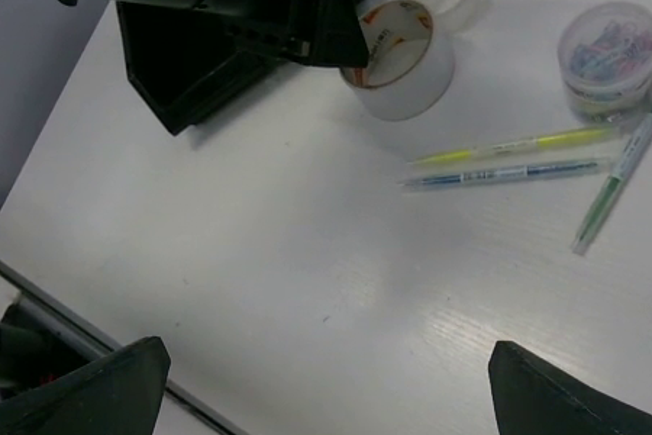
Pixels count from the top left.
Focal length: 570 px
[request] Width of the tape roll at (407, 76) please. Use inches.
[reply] 3in.
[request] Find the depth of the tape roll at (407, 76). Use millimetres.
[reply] 426mm.
